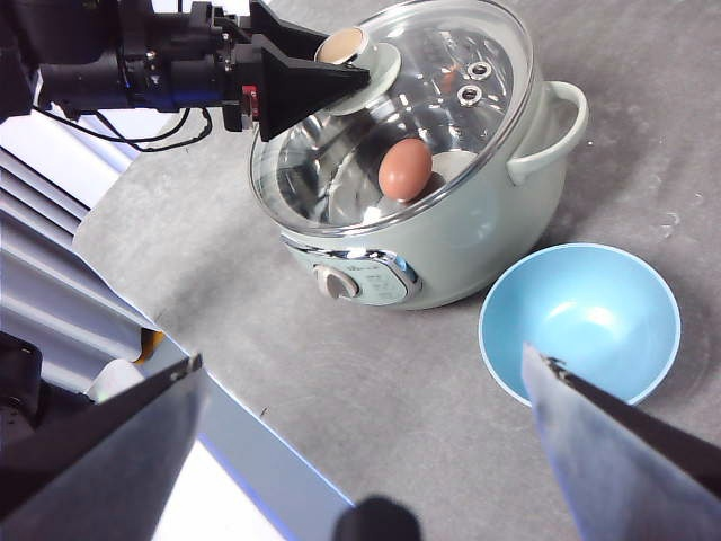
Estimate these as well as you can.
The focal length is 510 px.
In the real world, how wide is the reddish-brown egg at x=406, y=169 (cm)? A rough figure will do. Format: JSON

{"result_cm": 4}

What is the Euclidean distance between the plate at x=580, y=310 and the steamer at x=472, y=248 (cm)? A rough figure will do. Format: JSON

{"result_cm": 9}

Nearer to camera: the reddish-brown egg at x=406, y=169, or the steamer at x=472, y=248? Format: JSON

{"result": "steamer"}

